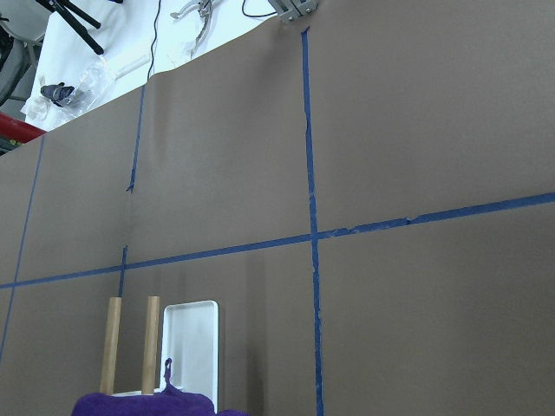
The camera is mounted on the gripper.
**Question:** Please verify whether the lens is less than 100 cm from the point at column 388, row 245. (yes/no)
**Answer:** Yes.

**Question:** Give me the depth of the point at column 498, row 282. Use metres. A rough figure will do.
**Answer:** 0.41

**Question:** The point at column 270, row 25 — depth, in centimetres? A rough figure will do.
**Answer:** 70

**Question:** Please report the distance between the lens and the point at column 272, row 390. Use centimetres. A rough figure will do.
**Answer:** 52

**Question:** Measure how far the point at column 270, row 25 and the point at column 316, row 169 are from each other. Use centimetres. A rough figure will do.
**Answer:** 30

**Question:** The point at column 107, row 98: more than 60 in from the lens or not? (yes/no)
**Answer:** No.

